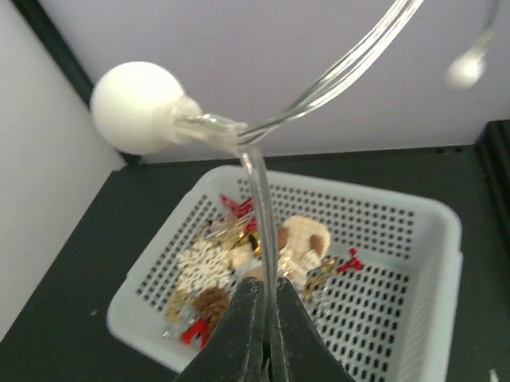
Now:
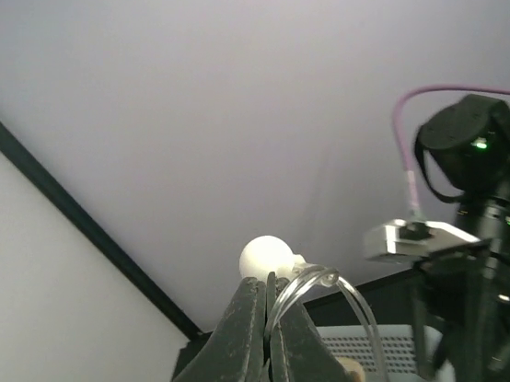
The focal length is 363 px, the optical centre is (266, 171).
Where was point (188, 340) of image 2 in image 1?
[123, 163]
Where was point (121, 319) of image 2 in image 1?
[35, 109]
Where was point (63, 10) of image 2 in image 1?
out of view
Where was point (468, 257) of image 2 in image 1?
out of view
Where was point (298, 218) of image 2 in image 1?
[300, 37]
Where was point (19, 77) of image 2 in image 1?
out of view
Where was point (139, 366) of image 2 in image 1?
[52, 172]
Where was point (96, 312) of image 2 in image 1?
out of view
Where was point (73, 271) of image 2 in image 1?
out of view
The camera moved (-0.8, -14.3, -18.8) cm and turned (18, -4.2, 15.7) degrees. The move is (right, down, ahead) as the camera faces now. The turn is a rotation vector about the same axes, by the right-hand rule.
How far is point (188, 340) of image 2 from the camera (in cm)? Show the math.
Same point in image 1: (123, 163)
Lens distortion: small
Without the rotation = (123, 163) rotated by (-18, 4.2, -15.7) degrees = (164, 315)
Disparity in y = 315 - 340 = -25 px
Pixels from centre = 315 - 171 = 144 px
Depth = (focal length * move down - pixels from centre * move ahead) / disparity = (363 * (-14.3) - 144 * (-18.8)) / (-25) = (-5190.9 - (-2707.2)) / (-25) = -2483.7 / (-25) = 99.3 cm
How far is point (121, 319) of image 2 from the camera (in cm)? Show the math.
Same point in image 1: (35, 109)
Lens distortion: small
Without the rotation = (35, 109) rotated by (-18, 4.2, -15.7) degrees = (74, 283)
Disparity in x = 74 - 121 = -47 px
Pixels from centre = 74 - 266 = -192 px
Depth = (focal length * move right - pixels from centre * move ahead) / disparity = (363 * (-0.8) - (-192) * (-18.8)) / (-47) = (-290.4 - 3609.6) / (-47) = -3900 / (-47) = 83.0 cm
